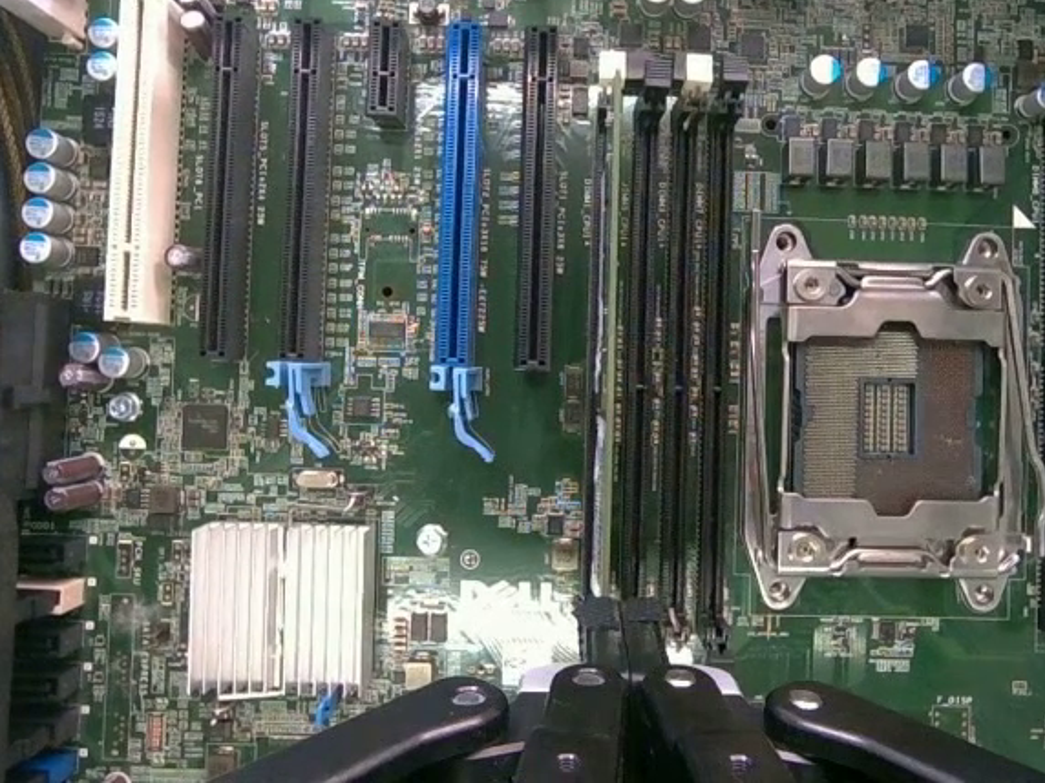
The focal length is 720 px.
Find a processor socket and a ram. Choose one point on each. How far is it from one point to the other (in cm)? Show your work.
Processor socket: pixel (890, 407), depth ~ 19.6 cm
Ram: pixel (600, 345), depth ~ 19.2 cm
Difference across the image ~ 8.1 cm
Depth difference = 19.6 - 19.2 = 0.4 cm
Straight-line distance = sqrt(difference across the image**2 + depth difference**2) = sqrt(8.1**2 + 0.4**2) = 8.1 cm
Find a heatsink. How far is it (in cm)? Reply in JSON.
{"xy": [278, 605], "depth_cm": 18.3}
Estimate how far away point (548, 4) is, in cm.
20.0
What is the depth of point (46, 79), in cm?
19.5
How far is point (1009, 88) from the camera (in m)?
0.202
